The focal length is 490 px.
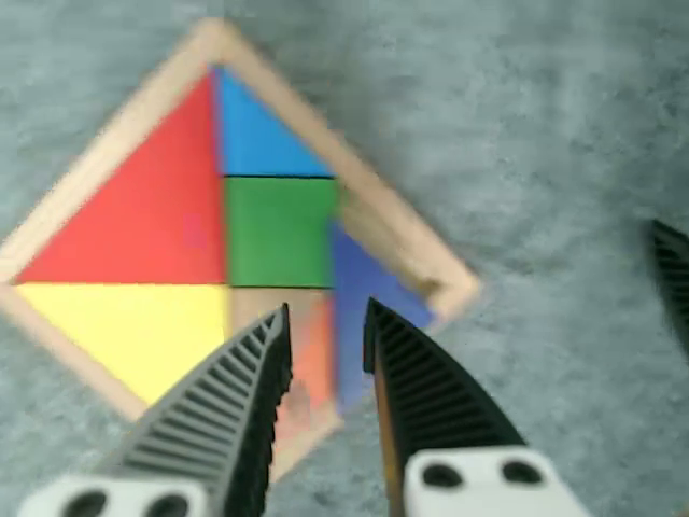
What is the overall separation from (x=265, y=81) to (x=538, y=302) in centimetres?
11.3

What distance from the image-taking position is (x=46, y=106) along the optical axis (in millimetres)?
152

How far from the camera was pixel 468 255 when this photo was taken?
161 millimetres

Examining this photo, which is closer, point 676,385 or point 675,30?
point 675,30

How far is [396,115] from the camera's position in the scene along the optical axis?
0.496 ft

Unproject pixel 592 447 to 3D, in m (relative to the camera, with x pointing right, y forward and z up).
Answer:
(0.095, 0.179, -0.071)

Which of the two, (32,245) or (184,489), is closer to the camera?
(184,489)

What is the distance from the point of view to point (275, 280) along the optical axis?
0.16 m

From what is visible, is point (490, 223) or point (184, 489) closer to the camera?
point (184, 489)

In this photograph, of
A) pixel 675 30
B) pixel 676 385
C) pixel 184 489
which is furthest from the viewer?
pixel 676 385

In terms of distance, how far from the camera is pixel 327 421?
0.17m

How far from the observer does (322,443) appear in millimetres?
175

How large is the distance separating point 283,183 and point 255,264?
28 millimetres

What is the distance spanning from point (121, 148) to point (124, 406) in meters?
0.09

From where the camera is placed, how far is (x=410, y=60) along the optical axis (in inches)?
5.79

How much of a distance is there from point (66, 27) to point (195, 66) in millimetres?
42

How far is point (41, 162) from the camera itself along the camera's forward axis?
156 millimetres

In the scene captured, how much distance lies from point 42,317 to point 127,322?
2.9 cm

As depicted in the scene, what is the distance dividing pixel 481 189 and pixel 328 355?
0.244 ft

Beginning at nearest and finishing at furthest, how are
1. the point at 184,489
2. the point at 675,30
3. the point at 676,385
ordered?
the point at 184,489, the point at 675,30, the point at 676,385

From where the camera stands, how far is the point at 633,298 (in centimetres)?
16.4

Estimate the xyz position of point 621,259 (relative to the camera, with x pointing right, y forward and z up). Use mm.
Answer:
(94, 161, -2)

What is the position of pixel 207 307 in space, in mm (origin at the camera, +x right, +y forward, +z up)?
(-42, 165, -18)
